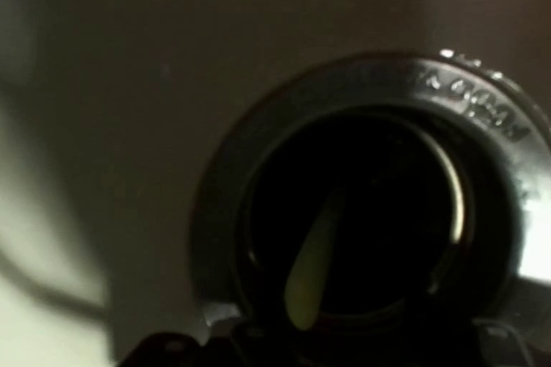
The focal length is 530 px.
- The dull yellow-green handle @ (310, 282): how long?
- 4.2cm
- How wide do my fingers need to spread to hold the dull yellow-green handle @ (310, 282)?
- 1.1cm
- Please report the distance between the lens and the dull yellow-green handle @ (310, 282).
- 16.8cm
